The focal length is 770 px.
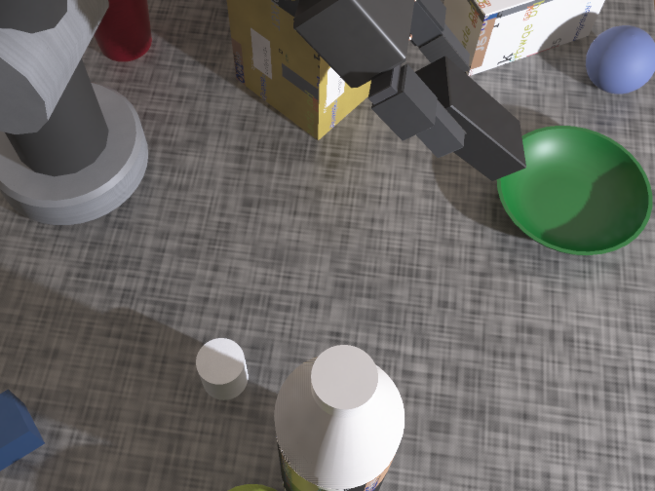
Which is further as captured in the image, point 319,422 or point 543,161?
point 543,161

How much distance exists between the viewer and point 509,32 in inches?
25.78

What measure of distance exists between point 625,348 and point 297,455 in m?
0.30

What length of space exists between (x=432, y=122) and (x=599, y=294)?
262 millimetres

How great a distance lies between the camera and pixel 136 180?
0.61 m

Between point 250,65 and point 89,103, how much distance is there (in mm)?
149

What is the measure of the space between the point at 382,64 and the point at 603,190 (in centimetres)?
31.2

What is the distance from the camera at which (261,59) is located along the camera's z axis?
2.042 ft

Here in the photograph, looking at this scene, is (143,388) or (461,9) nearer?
(143,388)

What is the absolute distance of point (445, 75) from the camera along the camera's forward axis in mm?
430

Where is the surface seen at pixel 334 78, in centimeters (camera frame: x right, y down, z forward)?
(0.6, -13.1, 59.9)

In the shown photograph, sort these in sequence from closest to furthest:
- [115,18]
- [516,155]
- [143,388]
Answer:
[516,155], [143,388], [115,18]

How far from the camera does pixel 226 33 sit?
70.5cm

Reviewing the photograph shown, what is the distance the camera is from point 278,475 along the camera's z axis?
1.700ft

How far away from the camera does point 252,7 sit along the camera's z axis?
576 millimetres

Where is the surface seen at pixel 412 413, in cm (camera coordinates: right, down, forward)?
(6.0, 11.8, 54.1)

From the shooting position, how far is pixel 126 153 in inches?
23.51
